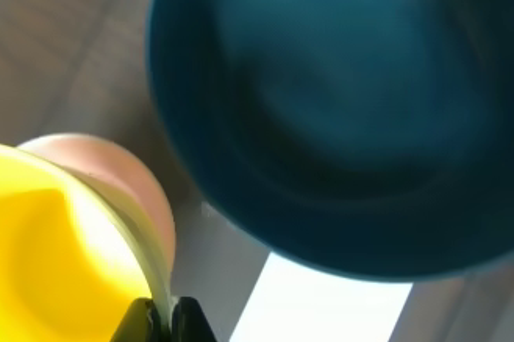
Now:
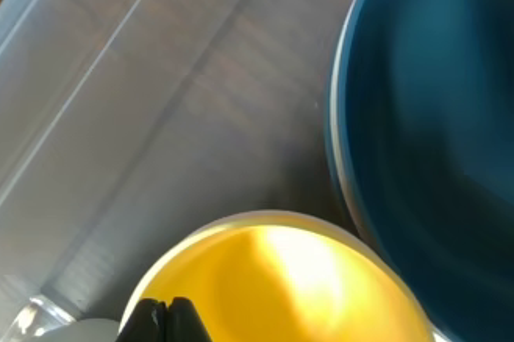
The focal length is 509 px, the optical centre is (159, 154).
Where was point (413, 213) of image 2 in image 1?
[251, 158]
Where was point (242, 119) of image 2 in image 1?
[118, 104]
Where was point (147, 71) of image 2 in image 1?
[33, 73]
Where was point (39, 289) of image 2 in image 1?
out of view
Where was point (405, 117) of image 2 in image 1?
[237, 82]
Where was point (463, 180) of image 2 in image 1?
[291, 127]
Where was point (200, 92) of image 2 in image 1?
[80, 86]
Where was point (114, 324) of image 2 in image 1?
hidden
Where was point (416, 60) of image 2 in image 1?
[239, 35]
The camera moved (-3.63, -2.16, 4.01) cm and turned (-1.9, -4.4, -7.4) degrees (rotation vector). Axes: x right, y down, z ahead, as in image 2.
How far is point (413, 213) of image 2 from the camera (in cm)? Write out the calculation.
Same point in image 1: (251, 158)
Lens distortion: small
With the camera's turn undone = (251, 158) rotated by (1.9, 4.4, 7.4) degrees = (292, 156)
Shift in x = 292 - 413 = -121 px
Pixels from centre = 292 - 159 = 133 px
Depth = (focal length * move right - pixels from centre * move ahead) / shift = (509 * (-3.63) - 133 * 4.01) / (-121) = (-1847.67 - 533.33) / (-121) = -2381 / (-121) = 19.7 cm
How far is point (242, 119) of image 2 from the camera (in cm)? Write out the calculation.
Same point in image 1: (118, 104)
Lens distortion: small
With the camera's turn undone = (118, 104) rotated by (1.9, 4.4, 7.4) degrees = (165, 85)
Shift in x = 165 - 242 = -77 px
Pixels from centre = 165 - 159 = 6 px
Depth = (focal length * move right - pixels from centre * move ahead) / shift = (509 * (-3.63) - 6 * 4.01) / (-77) = (-1847.67 - 24.06) / (-77) = -1871.73 / (-77) = 24.3 cm
